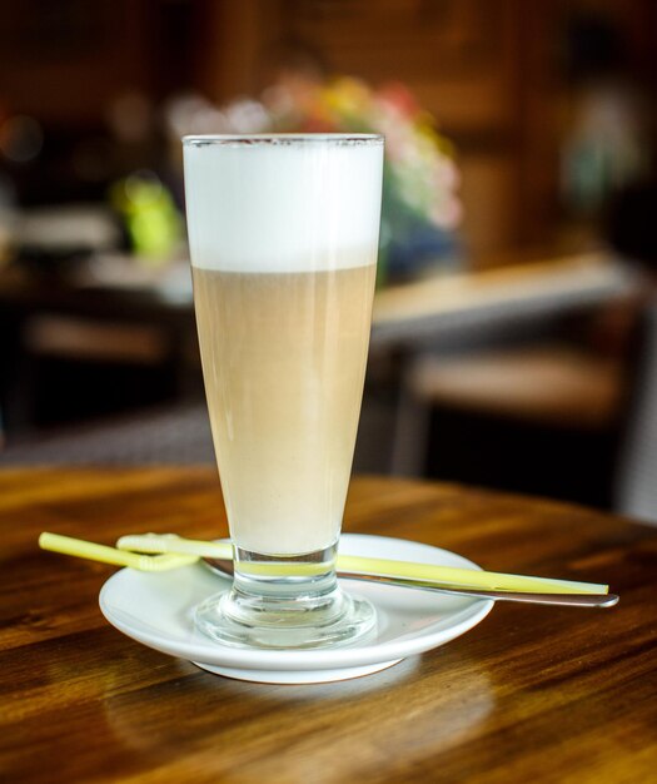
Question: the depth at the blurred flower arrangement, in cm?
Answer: 188.7 cm

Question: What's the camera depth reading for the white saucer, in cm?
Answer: 61.0 cm

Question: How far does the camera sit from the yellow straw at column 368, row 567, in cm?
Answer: 69.9 cm

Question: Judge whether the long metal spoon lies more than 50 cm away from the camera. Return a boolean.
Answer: True

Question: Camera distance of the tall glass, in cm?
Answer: 67.1 cm

